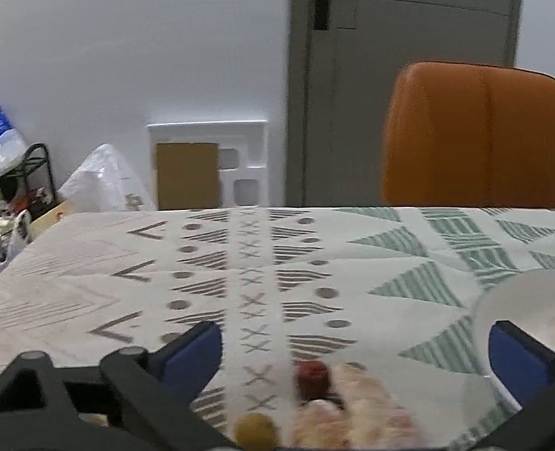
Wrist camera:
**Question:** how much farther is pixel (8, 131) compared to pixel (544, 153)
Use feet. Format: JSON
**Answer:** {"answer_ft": 2.9}

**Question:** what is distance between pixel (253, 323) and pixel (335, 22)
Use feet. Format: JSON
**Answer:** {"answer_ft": 4.8}

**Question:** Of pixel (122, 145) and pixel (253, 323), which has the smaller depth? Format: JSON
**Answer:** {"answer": "pixel (253, 323)"}

